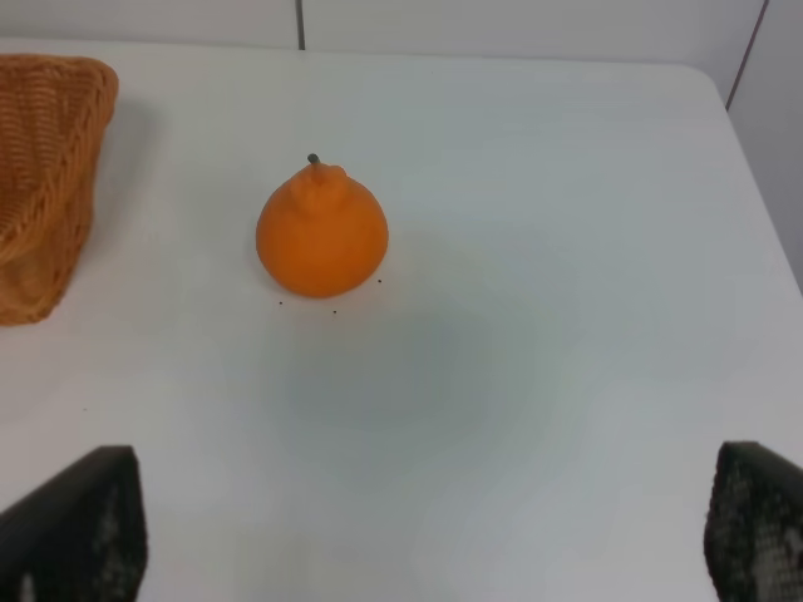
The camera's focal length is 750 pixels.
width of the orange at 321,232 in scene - 8 cm
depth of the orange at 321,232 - 44 cm
